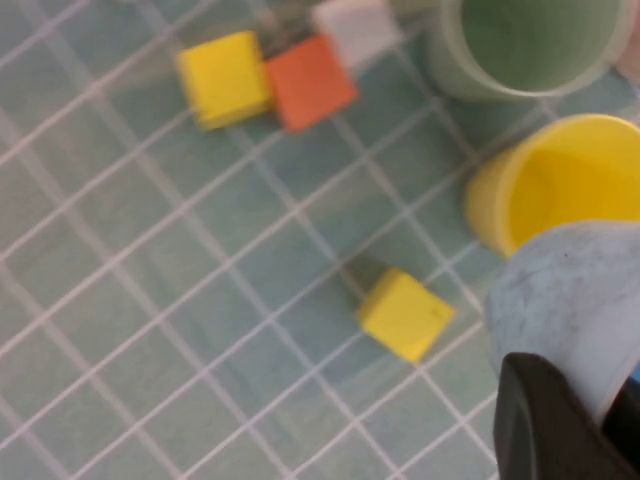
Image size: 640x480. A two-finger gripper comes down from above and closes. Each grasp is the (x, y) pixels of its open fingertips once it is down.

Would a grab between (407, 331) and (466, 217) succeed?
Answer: No

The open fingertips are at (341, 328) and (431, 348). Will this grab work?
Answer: Yes

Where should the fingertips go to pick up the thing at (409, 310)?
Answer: [[357, 278], [438, 341]]

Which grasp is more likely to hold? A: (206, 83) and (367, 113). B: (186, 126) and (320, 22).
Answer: B

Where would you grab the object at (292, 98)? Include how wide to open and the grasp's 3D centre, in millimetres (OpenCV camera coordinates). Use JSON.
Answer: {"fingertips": [[270, 26], [271, 156]], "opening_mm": 68, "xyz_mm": [-27, -82, 322]}

